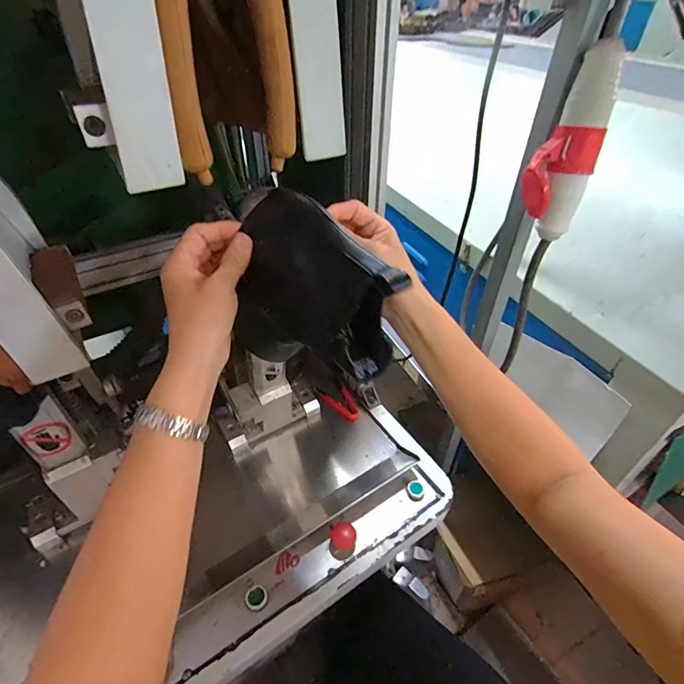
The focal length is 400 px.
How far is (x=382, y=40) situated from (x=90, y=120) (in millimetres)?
310

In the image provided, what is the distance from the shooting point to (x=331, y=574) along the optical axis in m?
0.57

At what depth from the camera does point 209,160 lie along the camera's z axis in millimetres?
349

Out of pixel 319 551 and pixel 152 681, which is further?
pixel 319 551

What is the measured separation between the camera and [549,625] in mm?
1162

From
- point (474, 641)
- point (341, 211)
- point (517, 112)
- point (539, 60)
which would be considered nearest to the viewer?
point (341, 211)

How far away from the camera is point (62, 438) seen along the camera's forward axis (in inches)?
21.04

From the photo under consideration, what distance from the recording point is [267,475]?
78.1 centimetres

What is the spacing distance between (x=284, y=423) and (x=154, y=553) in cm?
48.6

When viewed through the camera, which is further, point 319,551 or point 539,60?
point 319,551

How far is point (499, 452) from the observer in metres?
0.39

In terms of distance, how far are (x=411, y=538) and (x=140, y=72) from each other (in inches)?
25.45

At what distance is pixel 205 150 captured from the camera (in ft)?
1.12

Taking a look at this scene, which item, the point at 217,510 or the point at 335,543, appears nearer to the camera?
the point at 335,543

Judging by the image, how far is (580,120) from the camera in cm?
44.5

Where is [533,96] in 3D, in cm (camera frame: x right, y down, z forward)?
(24.9, -31.9, 52.0)

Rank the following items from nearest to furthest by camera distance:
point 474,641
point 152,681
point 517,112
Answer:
point 152,681 < point 517,112 < point 474,641

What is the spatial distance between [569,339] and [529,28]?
0.46 metres

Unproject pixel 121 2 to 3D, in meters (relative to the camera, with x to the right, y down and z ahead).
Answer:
(-0.140, -0.215, 0.258)

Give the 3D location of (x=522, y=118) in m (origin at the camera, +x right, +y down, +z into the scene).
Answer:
(0.256, -0.316, 0.565)

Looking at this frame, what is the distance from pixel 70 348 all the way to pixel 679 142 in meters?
1.03

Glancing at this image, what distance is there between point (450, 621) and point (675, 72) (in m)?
1.70

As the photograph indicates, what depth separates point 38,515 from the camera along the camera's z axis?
0.61 metres
